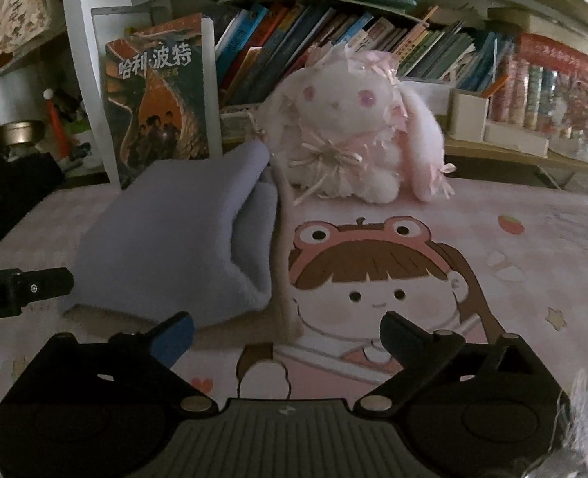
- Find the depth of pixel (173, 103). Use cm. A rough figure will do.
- I'd say 33cm.
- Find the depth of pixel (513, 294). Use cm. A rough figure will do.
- I'd say 22cm.
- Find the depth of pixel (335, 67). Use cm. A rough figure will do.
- I'd say 27cm.
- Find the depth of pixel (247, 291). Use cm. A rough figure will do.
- I'd say 17cm.
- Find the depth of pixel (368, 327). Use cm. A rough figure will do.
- I'd say 21cm.
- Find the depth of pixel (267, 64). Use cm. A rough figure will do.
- I'd say 40cm.
